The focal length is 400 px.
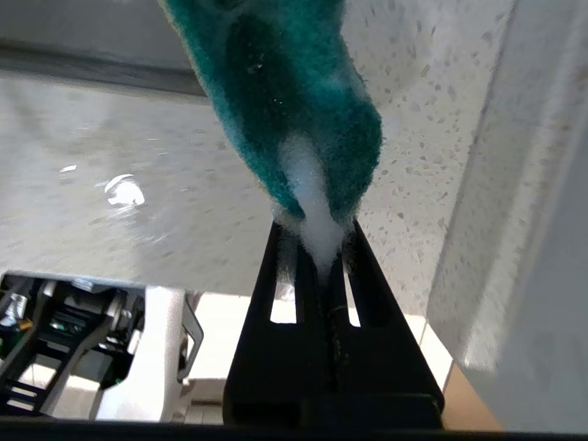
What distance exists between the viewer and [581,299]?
14.9cm

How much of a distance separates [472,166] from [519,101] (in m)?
0.037

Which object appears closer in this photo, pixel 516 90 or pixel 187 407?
pixel 516 90

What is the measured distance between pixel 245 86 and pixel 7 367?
96.1 cm

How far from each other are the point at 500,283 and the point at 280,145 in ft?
0.444

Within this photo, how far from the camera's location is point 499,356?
7.33 inches

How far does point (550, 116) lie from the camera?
159 mm

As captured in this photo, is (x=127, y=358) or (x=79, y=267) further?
(x=127, y=358)

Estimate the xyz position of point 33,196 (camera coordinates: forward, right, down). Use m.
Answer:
(0.193, -0.132, -0.012)

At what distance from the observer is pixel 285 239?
0.337 feet

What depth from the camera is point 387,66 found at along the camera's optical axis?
0.188 metres

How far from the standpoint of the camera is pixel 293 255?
10.3 centimetres

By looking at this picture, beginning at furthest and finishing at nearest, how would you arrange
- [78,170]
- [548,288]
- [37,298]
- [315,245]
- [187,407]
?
[187,407] > [37,298] > [78,170] > [548,288] > [315,245]

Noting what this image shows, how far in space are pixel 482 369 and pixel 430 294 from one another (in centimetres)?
4.5

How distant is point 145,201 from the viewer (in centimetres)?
19.9

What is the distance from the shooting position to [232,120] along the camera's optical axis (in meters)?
0.087

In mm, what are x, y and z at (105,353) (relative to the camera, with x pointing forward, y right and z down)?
(1007, -497, 348)

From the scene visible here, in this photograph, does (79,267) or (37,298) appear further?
(37,298)

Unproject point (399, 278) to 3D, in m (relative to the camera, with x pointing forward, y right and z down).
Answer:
(0.221, 0.058, 0.032)

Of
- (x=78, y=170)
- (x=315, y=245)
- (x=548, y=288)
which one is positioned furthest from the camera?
(x=78, y=170)

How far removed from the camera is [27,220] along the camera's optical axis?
0.645 ft

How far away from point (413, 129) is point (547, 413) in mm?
133

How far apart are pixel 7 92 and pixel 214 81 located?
154mm
